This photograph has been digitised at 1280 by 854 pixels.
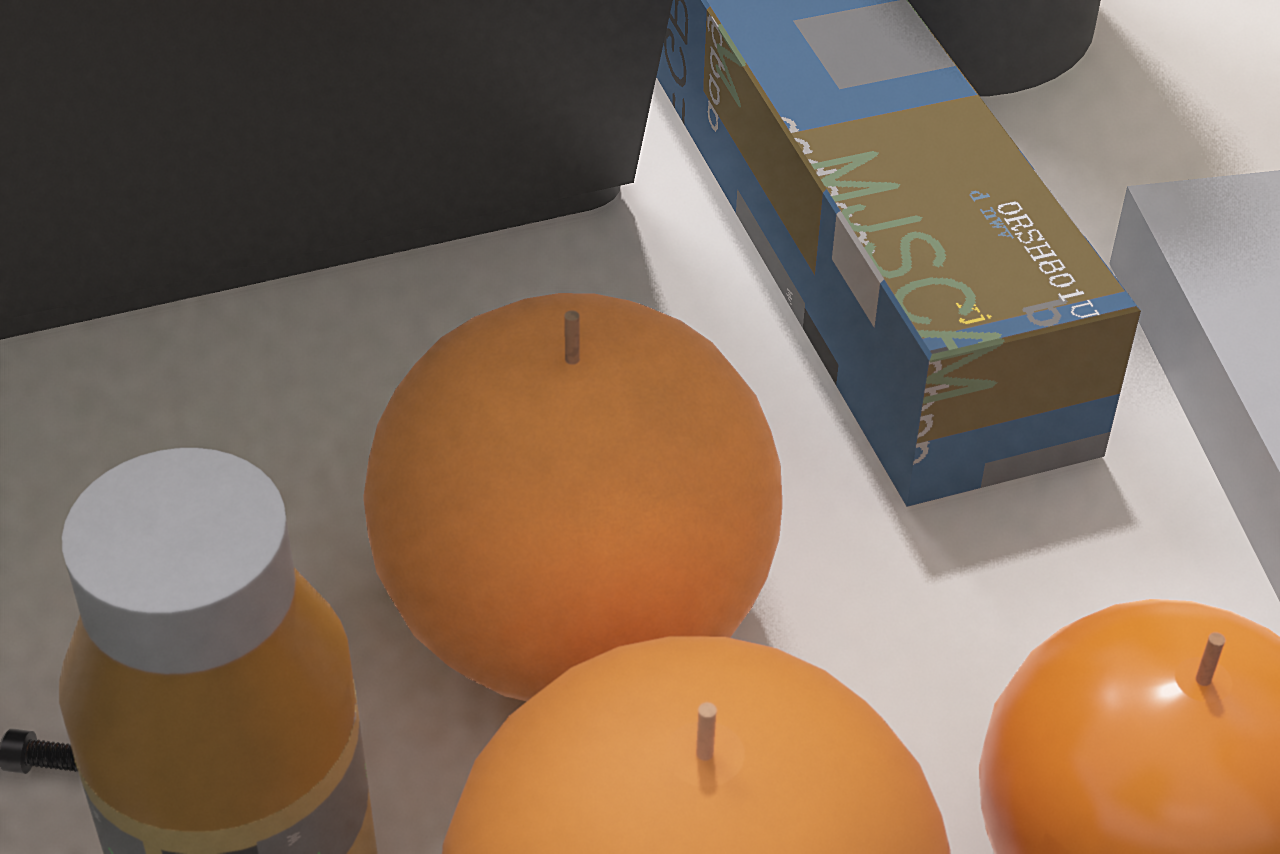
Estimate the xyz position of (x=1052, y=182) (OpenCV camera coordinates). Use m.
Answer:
(0.099, -0.059, 0.504)

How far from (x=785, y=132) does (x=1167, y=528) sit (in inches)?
4.52

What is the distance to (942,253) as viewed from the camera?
420 millimetres

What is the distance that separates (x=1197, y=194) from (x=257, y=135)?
20.5 cm

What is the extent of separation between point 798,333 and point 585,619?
13.4 cm

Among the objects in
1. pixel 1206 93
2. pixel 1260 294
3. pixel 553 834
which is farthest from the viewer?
pixel 1206 93

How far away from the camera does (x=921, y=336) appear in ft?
1.32

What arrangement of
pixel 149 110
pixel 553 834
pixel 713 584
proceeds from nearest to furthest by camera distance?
pixel 553 834, pixel 713 584, pixel 149 110

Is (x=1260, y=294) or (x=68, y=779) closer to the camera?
(x=68, y=779)

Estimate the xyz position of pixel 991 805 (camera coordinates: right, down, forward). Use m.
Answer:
(0.057, 0.062, 0.343)

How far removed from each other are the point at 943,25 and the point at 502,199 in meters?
0.12

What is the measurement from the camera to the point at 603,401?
0.35 metres

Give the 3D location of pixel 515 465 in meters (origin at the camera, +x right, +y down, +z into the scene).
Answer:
(-0.021, 0.006, 0.348)

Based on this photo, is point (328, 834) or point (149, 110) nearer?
point (328, 834)

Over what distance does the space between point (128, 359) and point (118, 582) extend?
186 millimetres

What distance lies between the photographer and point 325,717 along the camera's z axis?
11.87 inches

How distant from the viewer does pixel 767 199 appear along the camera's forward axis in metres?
0.47

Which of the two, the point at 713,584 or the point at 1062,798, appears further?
the point at 713,584

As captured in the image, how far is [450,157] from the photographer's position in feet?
1.49

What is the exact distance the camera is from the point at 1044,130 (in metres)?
0.52

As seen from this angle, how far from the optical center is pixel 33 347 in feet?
1.51

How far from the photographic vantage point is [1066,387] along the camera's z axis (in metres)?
0.42

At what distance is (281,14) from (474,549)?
114 millimetres
